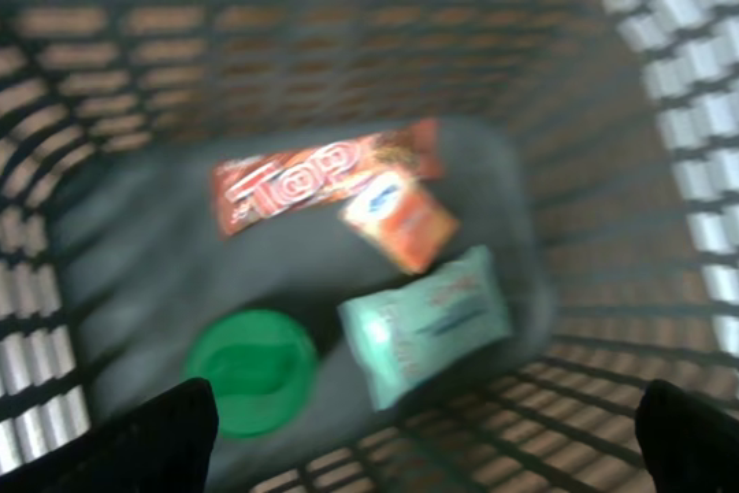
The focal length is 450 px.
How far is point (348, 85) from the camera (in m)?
0.286
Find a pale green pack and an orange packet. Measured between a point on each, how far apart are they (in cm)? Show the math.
Pale green pack: pixel (427, 322), depth ≈ 33.4 cm
Orange packet: pixel (398, 218), depth ≈ 33.1 cm
Difference across the image ≈ 8.1 cm
Depth difference = 33.4 − 33.1 = 0.3 cm
Straight-line distance = √(difference across the image² + depth difference²) = √(8.1² + 0.3²) = 8.1 cm
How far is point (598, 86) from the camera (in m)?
0.319
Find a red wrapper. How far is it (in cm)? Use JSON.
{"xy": [318, 178], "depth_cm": 32.3}
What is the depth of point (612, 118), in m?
0.321
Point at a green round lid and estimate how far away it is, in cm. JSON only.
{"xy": [249, 370], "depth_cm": 24.5}
